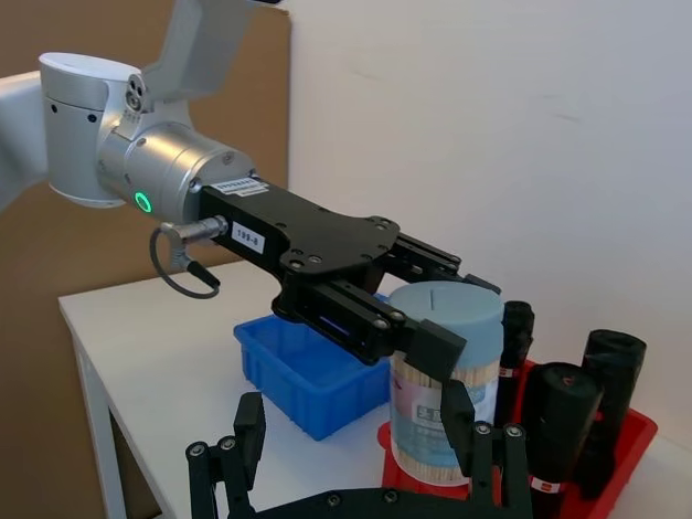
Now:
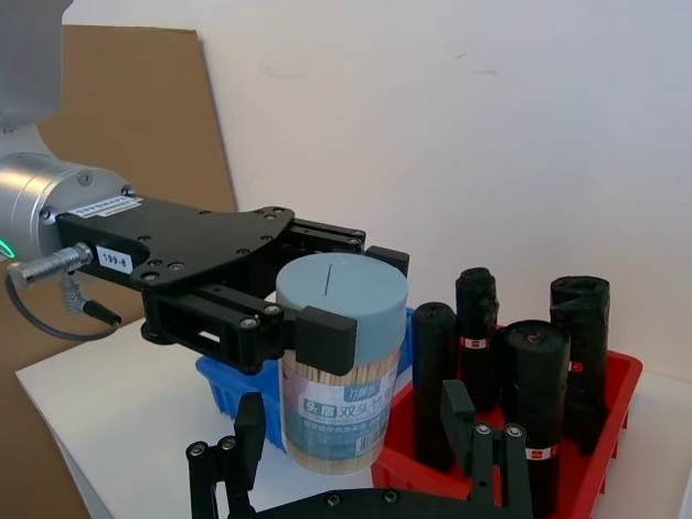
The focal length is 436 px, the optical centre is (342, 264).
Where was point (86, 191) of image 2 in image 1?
[225, 169]
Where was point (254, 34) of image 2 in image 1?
[346, 29]
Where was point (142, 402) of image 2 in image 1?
[175, 353]
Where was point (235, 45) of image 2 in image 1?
[325, 35]
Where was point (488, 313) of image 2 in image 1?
[522, 346]
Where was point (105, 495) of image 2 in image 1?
[134, 429]
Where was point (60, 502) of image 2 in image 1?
[71, 425]
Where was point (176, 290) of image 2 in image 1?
[315, 281]
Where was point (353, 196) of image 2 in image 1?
[407, 203]
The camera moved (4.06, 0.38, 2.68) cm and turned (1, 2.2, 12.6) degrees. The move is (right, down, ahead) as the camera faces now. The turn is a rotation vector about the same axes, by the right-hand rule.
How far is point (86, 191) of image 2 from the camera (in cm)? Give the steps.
In image 1: (225, 169)
Lens distortion: small
Without the rotation = (225, 169) rotated by (-1, -2.2, -12.6) degrees = (190, 206)
Shift in x = 190 - 86 = 104 px
Pixels from centre = 190 - 342 = -152 px
Depth = (focal length * move right - pixels from centre * move ahead) / shift = (436 * 4.06 - (-152) * 2.68) / 104 = (1770.16 - (-407.36)) / 104 = 2177.52 / 104 = 20.9 cm
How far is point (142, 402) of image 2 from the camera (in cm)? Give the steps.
In image 1: (175, 353)
Lens distortion: small
Without the rotation = (175, 353) rotated by (-1, -2.2, -12.6) degrees = (180, 399)
Shift in x = 180 - 142 = 38 px
Pixels from centre = 180 - 342 = -162 px
Depth = (focal length * move right - pixels from centre * move ahead) / shift = (436 * 4.06 - (-162) * 2.68) / 38 = (1770.16 - (-434.16)) / 38 = 2204.32 / 38 = 58.0 cm
